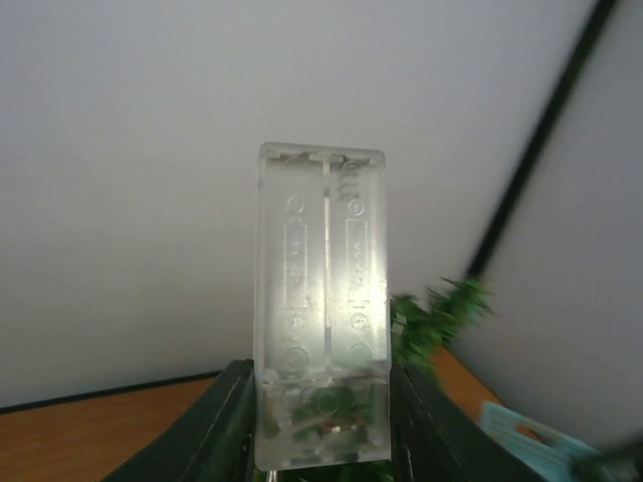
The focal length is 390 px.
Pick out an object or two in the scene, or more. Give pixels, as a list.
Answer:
- clear battery box [323, 302]

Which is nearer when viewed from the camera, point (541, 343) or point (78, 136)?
point (78, 136)

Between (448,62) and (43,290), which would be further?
(448,62)

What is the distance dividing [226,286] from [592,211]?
0.736m

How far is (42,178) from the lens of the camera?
47.4 cm

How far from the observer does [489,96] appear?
0.751 metres

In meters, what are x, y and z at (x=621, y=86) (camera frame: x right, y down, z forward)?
(0.578, -0.297, 0.742)

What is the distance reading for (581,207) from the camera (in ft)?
2.648

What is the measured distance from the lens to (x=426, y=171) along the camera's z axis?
77.1 cm

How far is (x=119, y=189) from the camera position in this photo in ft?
1.709

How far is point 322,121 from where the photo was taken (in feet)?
2.003

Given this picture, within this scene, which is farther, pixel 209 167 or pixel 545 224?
pixel 545 224

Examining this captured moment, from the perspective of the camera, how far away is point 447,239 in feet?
2.993

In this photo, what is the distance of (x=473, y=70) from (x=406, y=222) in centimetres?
30.7

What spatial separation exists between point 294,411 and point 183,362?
0.701 m

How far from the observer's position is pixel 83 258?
1.789 ft

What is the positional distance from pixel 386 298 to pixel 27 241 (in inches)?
22.14

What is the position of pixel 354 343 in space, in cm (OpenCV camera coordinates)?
(0.9, 2.4, 9.5)
